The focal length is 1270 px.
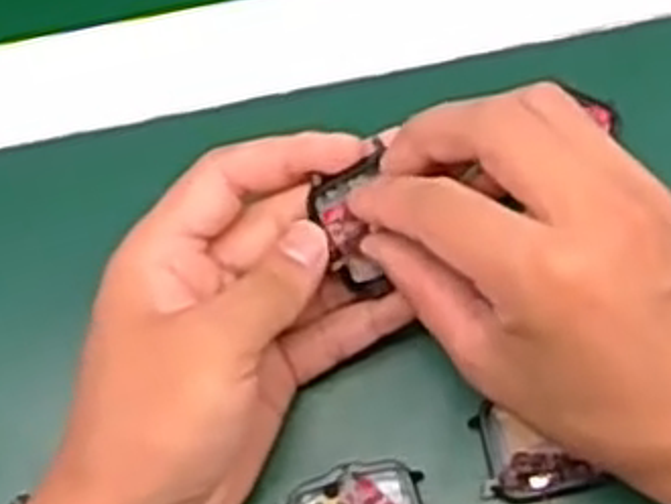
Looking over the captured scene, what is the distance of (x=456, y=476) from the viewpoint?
426 mm

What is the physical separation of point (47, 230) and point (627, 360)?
0.748ft

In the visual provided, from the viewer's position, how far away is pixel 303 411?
1.418 ft

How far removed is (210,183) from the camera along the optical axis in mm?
396

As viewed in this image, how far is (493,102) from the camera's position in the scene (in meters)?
0.36

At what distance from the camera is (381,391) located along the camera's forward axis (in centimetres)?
43.4

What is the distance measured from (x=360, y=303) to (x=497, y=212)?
0.09m

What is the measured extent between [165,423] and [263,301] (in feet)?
0.15

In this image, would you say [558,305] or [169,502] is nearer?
[558,305]

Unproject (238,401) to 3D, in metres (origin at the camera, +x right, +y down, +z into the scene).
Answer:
(-0.028, 0.043, 0.371)

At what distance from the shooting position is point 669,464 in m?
0.35

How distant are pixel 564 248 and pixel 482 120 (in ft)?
0.16

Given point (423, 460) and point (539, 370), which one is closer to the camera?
point (539, 370)

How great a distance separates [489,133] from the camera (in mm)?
353

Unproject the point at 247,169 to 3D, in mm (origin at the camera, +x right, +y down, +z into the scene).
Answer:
(-27, -25, 397)

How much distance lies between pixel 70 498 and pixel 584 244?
0.16 meters

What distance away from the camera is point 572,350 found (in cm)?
33.7

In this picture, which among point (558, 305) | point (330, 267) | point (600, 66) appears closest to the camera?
point (558, 305)

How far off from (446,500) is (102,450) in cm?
12.1

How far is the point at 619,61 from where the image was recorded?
0.46 metres

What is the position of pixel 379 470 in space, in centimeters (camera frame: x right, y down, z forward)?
(1.5, 7.3, 42.4)

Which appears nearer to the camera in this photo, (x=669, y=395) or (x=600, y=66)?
(x=669, y=395)

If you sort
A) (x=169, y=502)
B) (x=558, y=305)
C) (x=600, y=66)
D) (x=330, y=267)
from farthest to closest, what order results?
(x=600, y=66) > (x=330, y=267) > (x=169, y=502) > (x=558, y=305)
